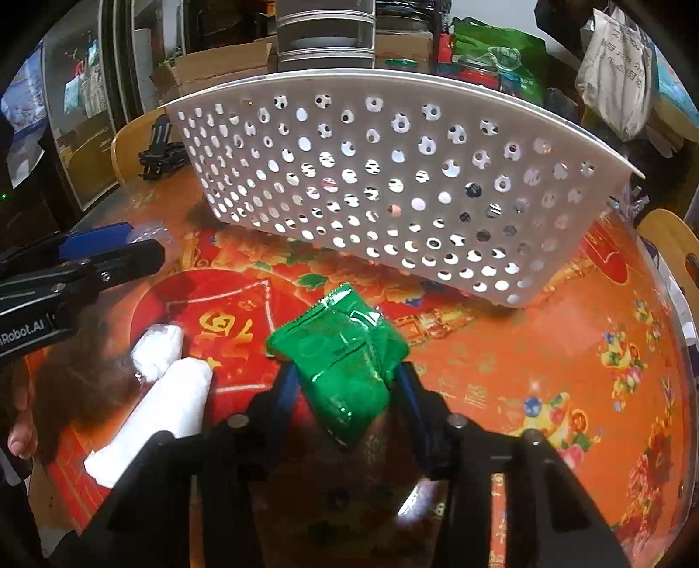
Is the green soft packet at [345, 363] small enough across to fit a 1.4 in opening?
no
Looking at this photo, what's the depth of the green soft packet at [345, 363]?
~0.111 m
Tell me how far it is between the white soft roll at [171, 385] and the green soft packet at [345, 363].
~0.084 m
